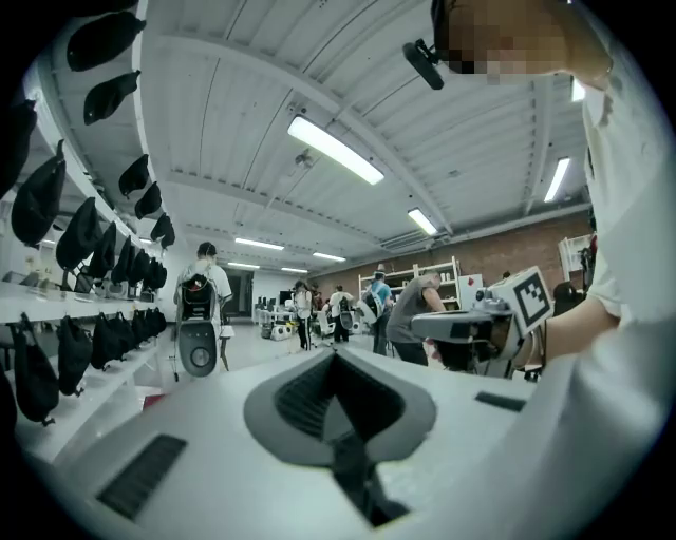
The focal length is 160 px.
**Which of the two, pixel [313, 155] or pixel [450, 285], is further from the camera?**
pixel [450, 285]

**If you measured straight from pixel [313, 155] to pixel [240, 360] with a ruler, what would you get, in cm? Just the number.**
368

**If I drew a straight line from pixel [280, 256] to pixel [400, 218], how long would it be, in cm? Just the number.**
398

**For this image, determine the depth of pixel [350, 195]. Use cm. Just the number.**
266

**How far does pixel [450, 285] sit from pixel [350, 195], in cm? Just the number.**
318

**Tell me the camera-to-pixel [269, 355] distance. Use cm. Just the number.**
298

